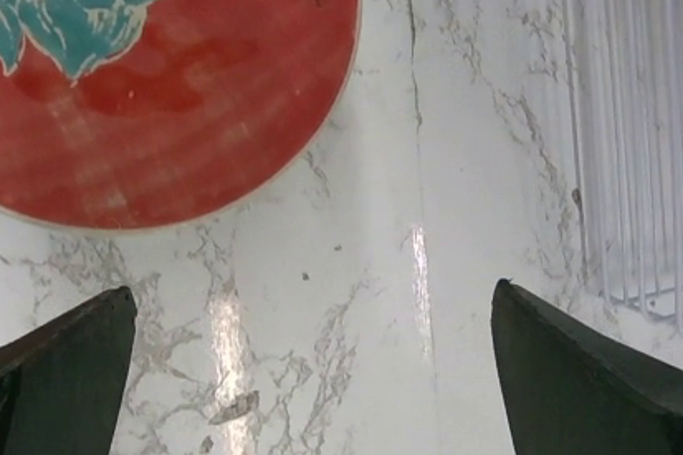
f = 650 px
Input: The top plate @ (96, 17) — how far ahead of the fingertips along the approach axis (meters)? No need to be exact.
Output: ~0.16 m
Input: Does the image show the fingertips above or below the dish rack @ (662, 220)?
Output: below
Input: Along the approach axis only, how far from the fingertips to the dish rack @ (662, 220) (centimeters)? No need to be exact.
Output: ~19 cm
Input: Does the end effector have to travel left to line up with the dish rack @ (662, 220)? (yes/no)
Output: no
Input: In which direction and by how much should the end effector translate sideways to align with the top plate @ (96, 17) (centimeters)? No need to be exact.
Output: 9 cm to the left
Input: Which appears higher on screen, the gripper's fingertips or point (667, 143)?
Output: point (667, 143)
